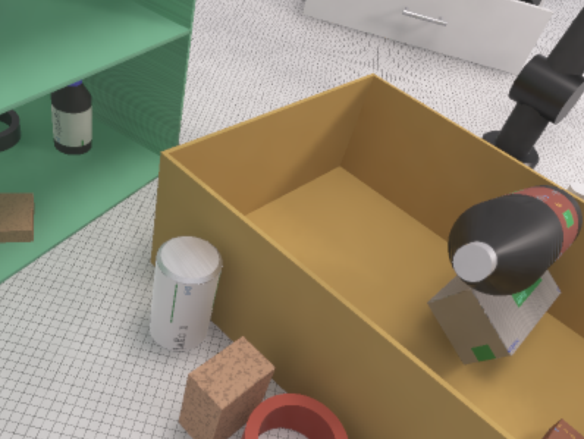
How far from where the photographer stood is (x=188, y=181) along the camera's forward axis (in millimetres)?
569

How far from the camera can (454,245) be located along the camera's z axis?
0.506 m

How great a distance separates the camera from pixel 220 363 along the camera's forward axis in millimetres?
499

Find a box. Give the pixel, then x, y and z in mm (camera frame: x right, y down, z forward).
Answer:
[490, 317], at (228, 114, 641)

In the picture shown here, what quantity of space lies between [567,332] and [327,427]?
428mm

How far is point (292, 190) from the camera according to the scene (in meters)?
0.867

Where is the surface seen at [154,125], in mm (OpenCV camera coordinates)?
(-203, -138, 822)

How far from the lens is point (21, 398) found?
0.519 meters

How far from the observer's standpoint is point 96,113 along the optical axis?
2.859 feet

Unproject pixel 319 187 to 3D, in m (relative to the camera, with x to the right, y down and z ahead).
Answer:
(0.042, -0.050, 0.892)

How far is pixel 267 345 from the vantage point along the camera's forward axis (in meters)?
0.587

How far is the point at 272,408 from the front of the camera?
526mm
